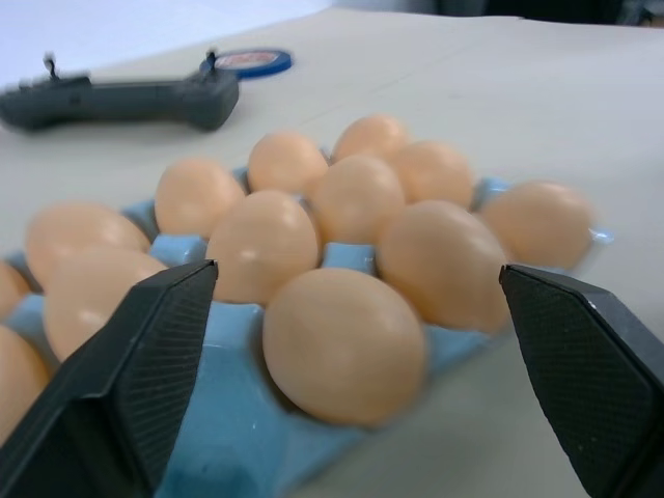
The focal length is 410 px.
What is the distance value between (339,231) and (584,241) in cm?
9.5

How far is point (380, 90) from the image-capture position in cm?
42.6

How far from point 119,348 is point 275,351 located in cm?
5.7

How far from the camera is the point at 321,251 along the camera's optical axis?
0.566ft

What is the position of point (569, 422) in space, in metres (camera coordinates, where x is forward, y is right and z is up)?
(0.073, 0.043, -0.031)

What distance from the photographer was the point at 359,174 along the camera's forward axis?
17.7 cm

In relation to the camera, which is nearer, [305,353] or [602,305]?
[602,305]

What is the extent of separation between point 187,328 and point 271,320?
4.2 centimetres

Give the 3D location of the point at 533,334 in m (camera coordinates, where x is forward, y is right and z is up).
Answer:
(0.086, 0.043, -0.018)

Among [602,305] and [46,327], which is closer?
[602,305]

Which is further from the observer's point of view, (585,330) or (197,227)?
(197,227)

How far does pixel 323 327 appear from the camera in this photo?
109 mm

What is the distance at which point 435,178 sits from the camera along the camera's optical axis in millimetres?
189

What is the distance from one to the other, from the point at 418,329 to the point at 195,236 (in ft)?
0.34

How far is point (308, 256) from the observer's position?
0.15 m

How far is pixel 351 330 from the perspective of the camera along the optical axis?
0.348ft

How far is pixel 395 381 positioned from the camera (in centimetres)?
10.4
